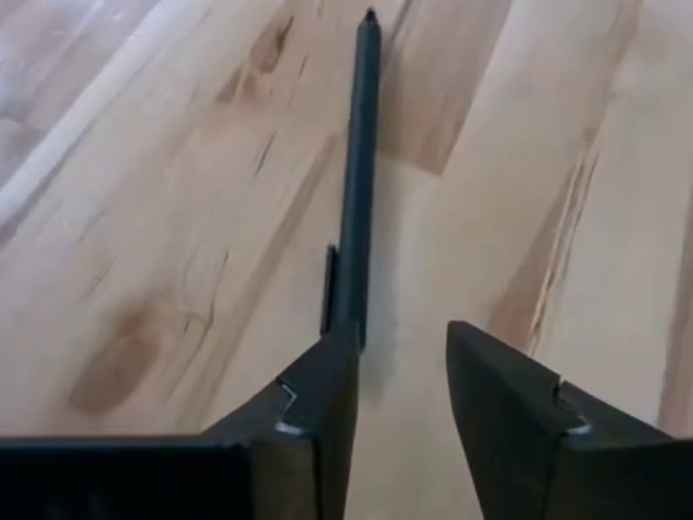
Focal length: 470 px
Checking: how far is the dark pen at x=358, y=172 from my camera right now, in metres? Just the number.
0.16
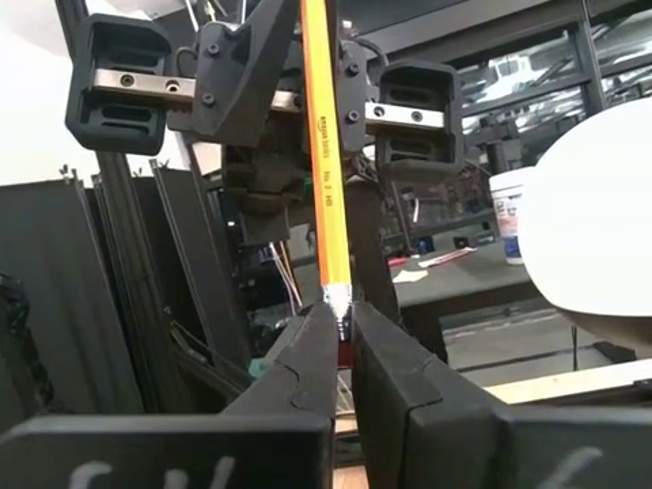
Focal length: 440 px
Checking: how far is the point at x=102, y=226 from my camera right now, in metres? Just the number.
2.34
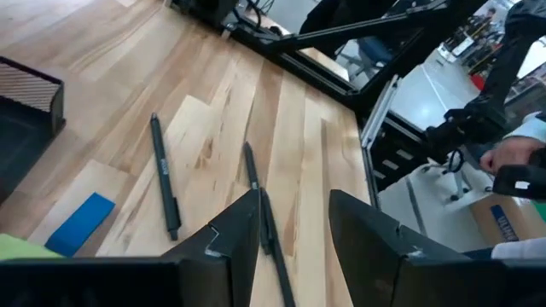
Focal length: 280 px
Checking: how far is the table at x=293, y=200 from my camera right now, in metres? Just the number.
0.35
